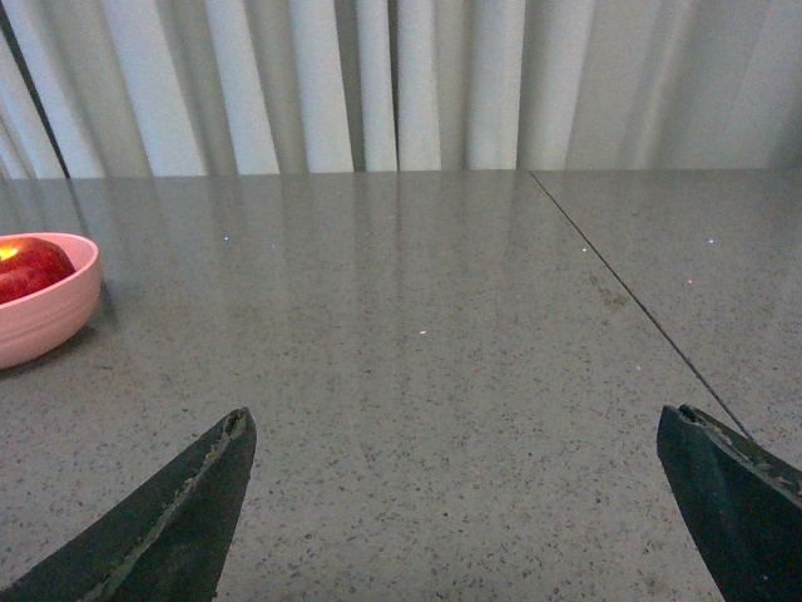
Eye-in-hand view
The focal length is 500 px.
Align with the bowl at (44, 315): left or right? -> left
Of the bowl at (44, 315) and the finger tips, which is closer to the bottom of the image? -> the finger tips
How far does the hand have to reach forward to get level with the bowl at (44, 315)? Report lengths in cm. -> approx. 17.9 centimetres
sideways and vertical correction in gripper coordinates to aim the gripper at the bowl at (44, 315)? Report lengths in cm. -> left 22.4 centimetres, down 8.4 centimetres
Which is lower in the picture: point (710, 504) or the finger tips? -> point (710, 504)
